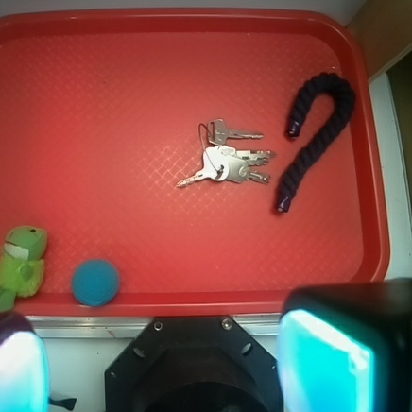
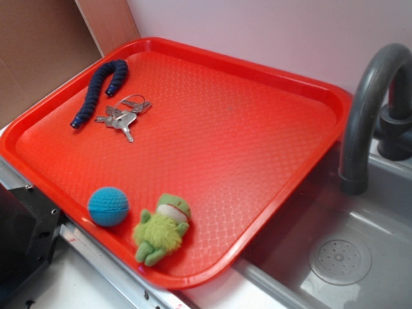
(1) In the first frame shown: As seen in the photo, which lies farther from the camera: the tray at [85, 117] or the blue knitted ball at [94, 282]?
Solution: the tray
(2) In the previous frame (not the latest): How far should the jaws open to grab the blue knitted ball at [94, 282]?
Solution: 1.7 in
